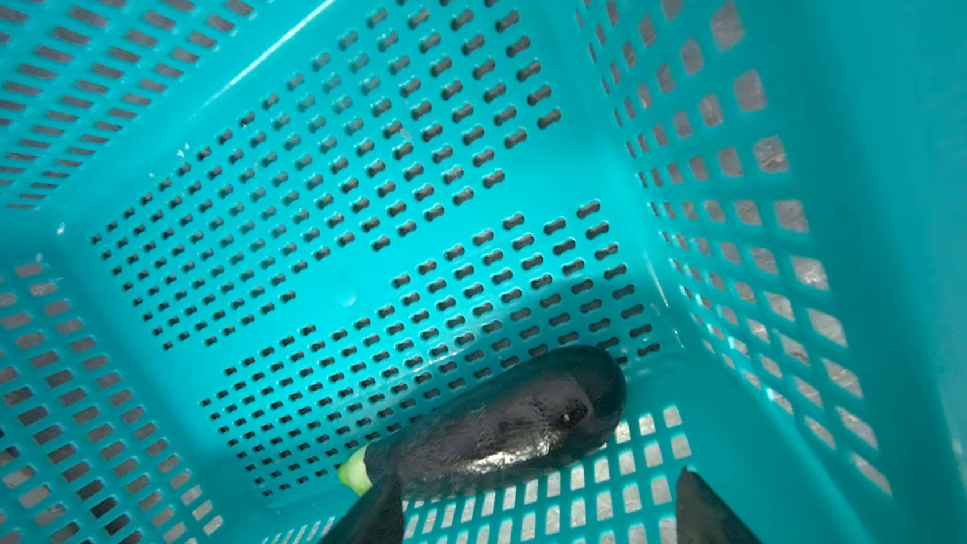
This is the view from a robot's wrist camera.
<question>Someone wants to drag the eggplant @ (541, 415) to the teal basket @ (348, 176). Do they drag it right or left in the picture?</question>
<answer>Left.</answer>
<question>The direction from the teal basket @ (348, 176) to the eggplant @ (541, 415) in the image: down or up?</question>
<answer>Down.</answer>
